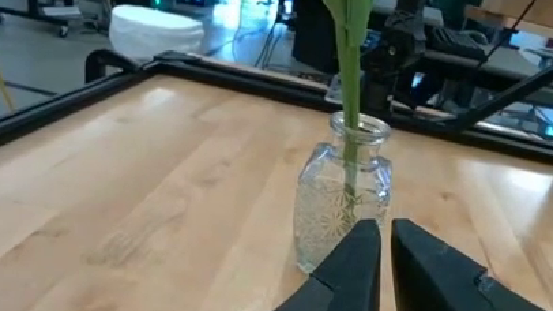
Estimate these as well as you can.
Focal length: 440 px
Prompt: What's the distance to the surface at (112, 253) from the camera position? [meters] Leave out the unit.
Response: 0.353

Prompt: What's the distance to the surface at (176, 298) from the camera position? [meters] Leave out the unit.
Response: 0.318

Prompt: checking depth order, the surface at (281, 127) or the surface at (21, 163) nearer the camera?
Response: surface at (21, 163)

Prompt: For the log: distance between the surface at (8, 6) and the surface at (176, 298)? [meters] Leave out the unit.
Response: 4.904

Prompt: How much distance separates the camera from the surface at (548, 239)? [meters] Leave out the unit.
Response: 0.464

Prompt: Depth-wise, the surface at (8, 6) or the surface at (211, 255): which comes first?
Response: surface at (211, 255)

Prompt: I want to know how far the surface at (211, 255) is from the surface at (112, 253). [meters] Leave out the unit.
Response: 0.073

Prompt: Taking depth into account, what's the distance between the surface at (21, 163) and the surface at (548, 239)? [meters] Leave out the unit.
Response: 0.557

